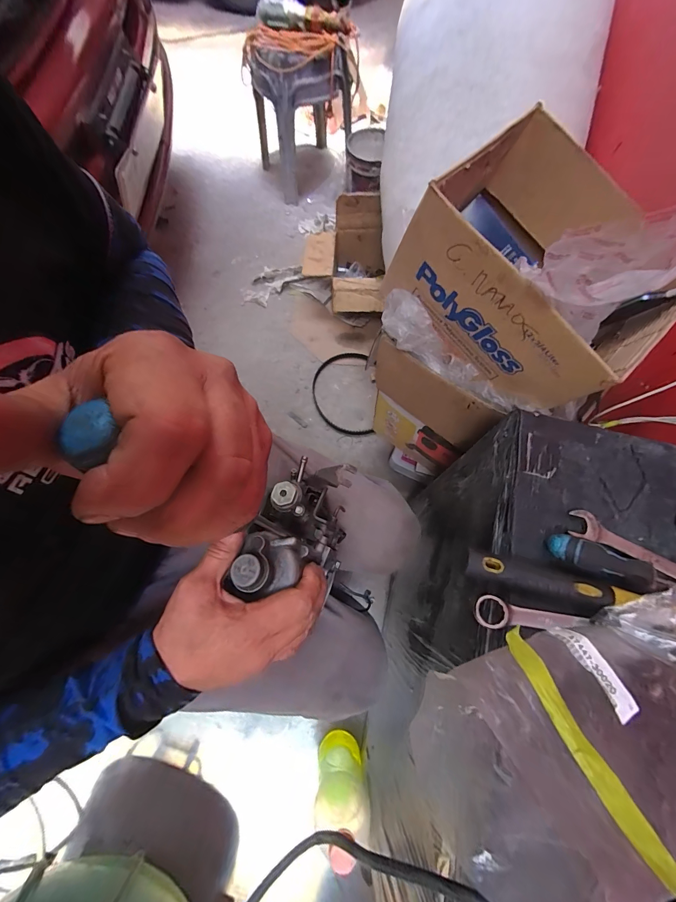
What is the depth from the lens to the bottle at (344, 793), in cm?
62.7
